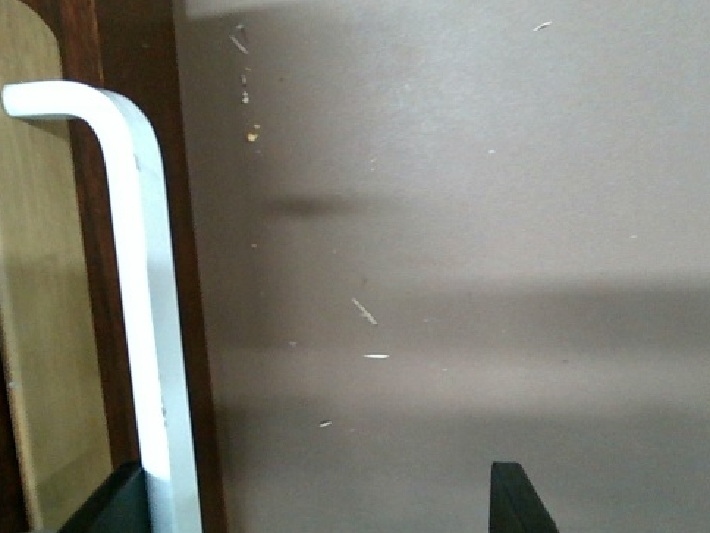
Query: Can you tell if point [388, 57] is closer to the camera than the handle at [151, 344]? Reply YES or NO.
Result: NO.
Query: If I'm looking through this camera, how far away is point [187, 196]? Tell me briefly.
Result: Point [187, 196] lies at roughly 280 mm from the camera.
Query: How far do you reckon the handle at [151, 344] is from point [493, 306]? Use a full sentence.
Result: The handle at [151, 344] and point [493, 306] sit about 168 mm from each other.
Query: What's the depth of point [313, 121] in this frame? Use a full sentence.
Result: From where the picture was taken, point [313, 121] is about 268 mm away.
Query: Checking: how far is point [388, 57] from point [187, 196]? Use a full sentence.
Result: The actual distance between point [388, 57] and point [187, 196] is close to 117 mm.
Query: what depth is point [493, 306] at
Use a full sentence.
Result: As far as I can tell, point [493, 306] is 262 mm from the camera.
